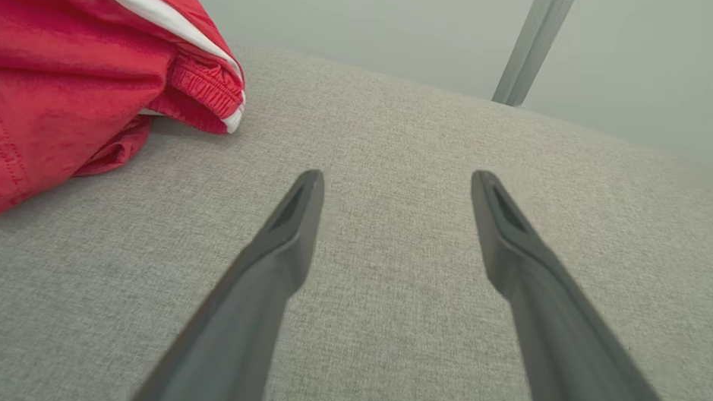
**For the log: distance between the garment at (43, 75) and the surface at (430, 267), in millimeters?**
234 millimeters.

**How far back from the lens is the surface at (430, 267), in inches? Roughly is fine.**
9 inches.

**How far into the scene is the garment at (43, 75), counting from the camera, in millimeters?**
193 millimeters.

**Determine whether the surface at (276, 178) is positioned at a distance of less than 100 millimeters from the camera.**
No.

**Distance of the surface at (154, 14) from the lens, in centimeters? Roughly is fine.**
21 centimeters.

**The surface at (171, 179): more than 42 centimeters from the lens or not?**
No.

